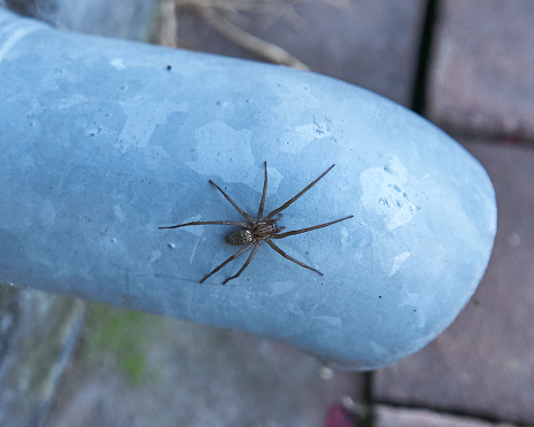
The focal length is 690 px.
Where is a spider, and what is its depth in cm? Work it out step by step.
Pixel: (260, 228)
Endpoints: (161, 228), (351, 215)
Size in the image = √((351 - 161)² + (228 - 215)²) = 190 px
True size ≈ 4.9 cm
Distance from the camera = focal length × true size / size in the image = 690 × 4.9 / 190 = 17.8 cm
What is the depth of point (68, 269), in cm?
17.1
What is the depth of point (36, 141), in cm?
16.2
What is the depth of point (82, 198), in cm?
16.3
